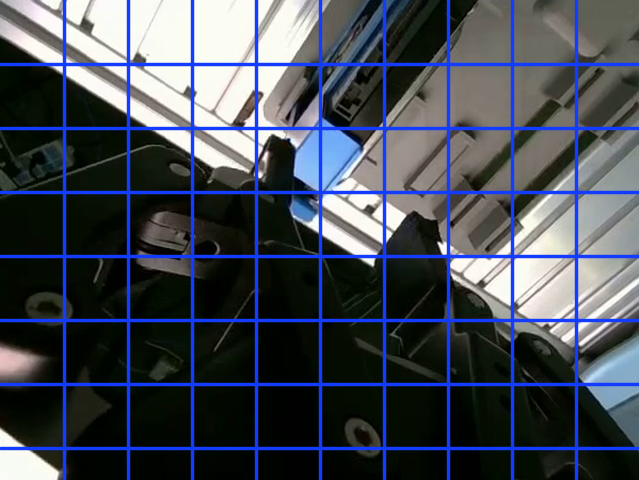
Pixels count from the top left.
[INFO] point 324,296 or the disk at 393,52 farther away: disk at 393,52
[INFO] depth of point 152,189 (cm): 10
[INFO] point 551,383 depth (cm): 11
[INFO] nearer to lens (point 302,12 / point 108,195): point 108,195
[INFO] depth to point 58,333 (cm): 6
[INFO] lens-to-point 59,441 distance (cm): 6
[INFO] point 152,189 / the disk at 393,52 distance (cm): 12
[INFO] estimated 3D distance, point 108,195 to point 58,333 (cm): 3
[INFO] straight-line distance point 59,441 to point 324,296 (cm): 5
